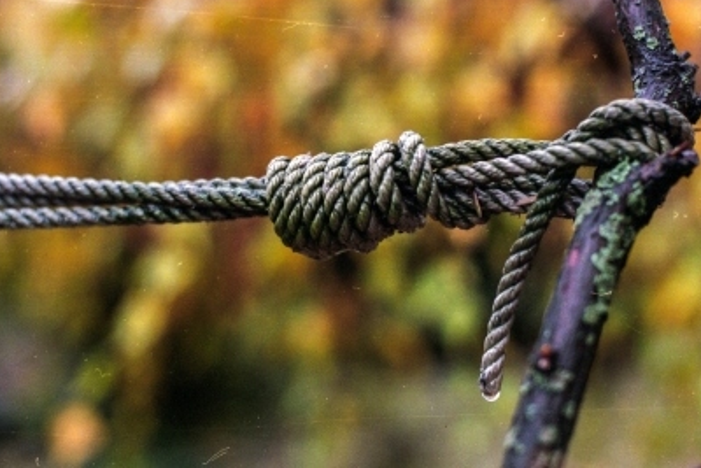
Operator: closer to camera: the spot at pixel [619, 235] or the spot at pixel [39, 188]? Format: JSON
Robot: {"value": "spot at pixel [619, 235]"}
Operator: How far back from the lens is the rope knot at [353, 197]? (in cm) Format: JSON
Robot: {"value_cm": 31.0}
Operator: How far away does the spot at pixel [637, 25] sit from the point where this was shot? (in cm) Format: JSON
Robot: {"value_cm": 29.2}
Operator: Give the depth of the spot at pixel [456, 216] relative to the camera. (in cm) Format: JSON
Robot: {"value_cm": 31.5}
